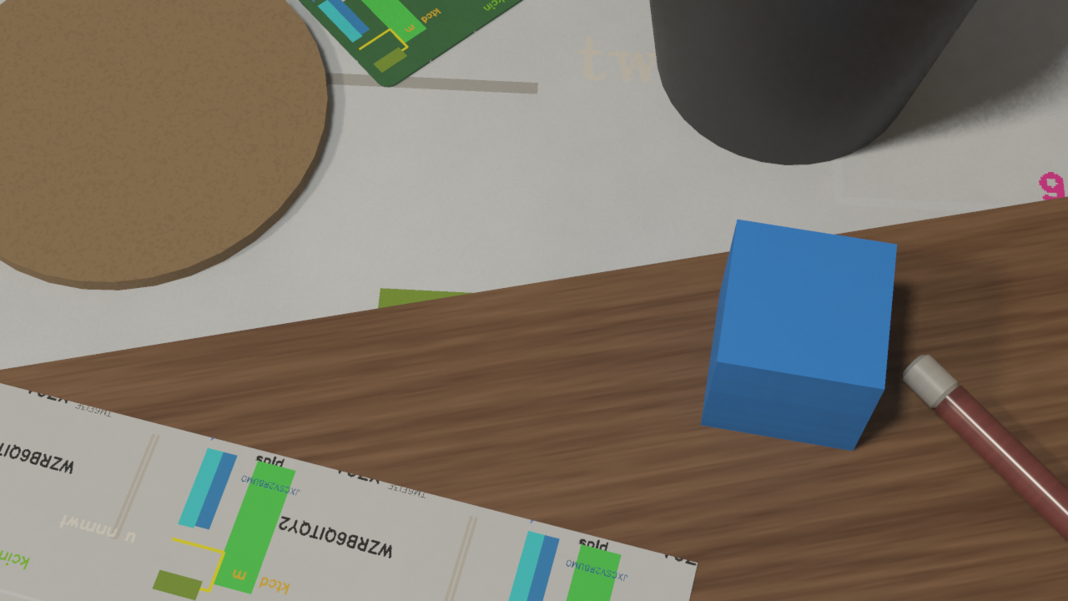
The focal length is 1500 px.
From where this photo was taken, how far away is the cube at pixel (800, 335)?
29.5 centimeters
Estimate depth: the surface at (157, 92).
35.8 centimeters
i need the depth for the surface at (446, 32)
36.9 centimeters
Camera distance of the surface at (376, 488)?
31.5 centimeters
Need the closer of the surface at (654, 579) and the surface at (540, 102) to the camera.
the surface at (654, 579)
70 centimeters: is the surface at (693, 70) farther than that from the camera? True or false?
false
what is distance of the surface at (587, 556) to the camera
30.9 centimeters
